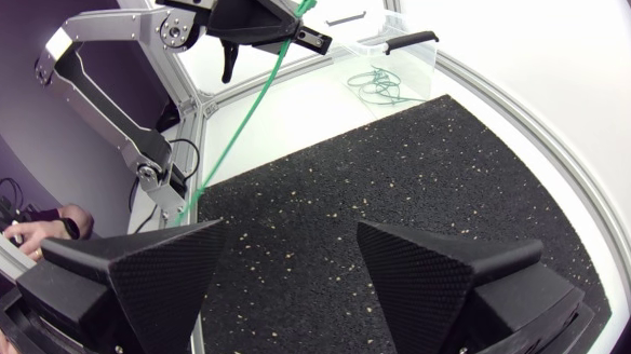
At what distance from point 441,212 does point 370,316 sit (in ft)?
0.575

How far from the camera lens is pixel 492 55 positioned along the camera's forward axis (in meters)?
0.407

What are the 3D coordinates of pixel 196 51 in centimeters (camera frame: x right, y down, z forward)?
(-34.9, -37.2, 59.5)

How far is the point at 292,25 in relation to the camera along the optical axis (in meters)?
0.110

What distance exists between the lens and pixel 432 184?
35.5 cm

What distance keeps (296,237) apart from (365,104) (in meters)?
0.347

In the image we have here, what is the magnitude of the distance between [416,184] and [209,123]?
591 millimetres

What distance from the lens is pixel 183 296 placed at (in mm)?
68

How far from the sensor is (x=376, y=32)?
603mm

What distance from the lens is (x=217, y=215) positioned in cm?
41.7

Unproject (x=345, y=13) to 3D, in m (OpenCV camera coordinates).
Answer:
(0.105, -0.516, 0.652)

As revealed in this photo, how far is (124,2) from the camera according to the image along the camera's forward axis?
379 millimetres

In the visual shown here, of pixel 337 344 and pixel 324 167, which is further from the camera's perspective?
pixel 324 167

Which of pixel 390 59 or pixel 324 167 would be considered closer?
pixel 324 167

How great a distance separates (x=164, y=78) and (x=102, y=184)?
1.135 meters

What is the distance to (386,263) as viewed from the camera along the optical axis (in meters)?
0.085

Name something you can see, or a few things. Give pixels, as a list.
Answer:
- transparent bin [418, 55]
- tie [247, 117]

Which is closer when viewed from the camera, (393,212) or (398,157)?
(393,212)
